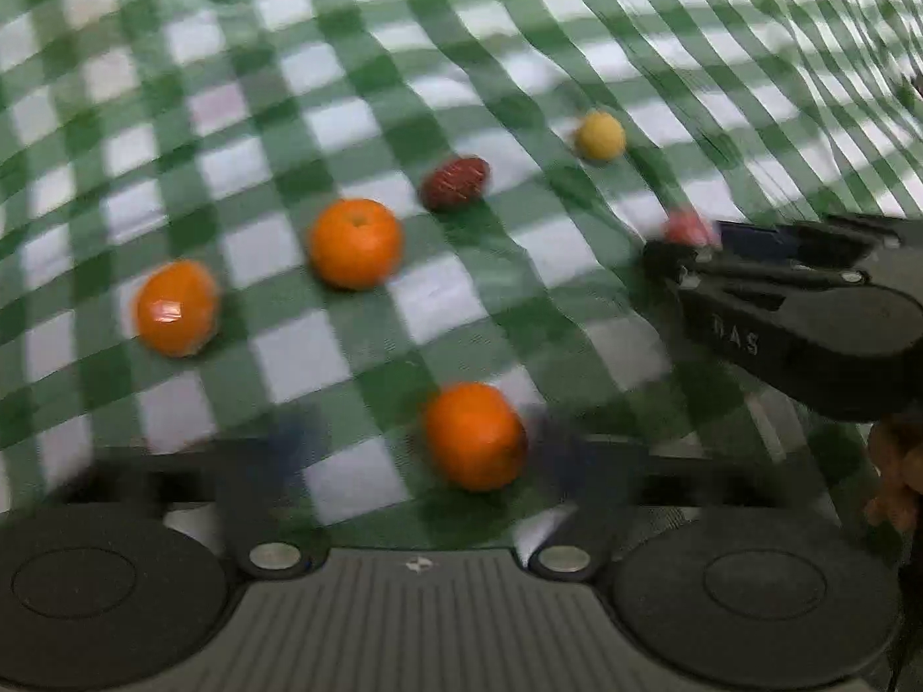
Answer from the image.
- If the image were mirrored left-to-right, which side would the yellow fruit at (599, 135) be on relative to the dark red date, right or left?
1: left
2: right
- 1
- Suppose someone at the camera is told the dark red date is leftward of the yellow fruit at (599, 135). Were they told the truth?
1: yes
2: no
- 1
